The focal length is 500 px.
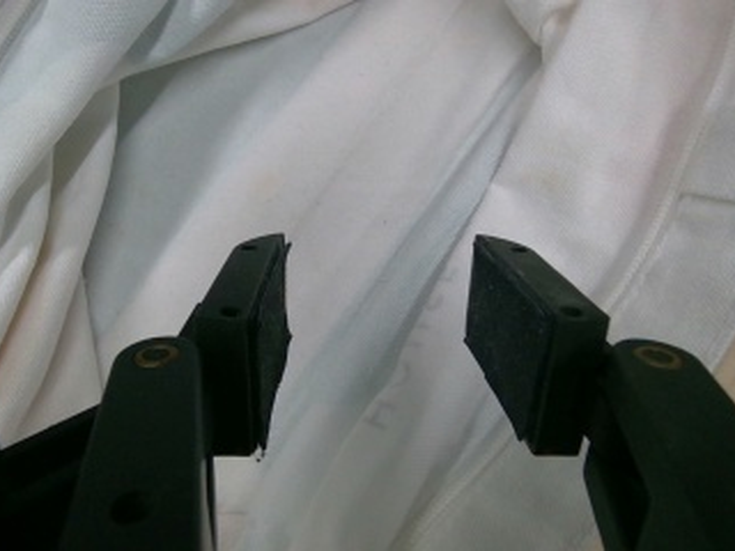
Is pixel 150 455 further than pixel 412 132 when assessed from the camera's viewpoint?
No

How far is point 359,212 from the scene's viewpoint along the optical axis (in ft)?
0.58

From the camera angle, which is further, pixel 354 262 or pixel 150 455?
pixel 354 262

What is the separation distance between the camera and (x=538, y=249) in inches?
6.10

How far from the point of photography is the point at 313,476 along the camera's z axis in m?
0.14

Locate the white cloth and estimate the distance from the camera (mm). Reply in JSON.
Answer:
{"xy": [377, 205], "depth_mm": 178}

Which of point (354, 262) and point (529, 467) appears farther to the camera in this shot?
point (354, 262)

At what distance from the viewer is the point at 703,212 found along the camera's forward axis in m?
0.13

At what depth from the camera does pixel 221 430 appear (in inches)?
3.22

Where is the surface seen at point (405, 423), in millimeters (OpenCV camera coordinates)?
(10, 38, 129)

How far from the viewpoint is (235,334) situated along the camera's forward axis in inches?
3.06

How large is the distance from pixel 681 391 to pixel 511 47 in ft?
0.49

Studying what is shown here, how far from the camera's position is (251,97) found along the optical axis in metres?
0.19

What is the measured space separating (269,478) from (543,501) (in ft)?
0.27

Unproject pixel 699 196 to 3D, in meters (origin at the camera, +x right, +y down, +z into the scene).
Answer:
(0.084, -0.020, 0.129)

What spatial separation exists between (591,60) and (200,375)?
141 millimetres

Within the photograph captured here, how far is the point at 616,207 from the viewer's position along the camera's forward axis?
148 millimetres

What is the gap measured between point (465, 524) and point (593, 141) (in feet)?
0.37
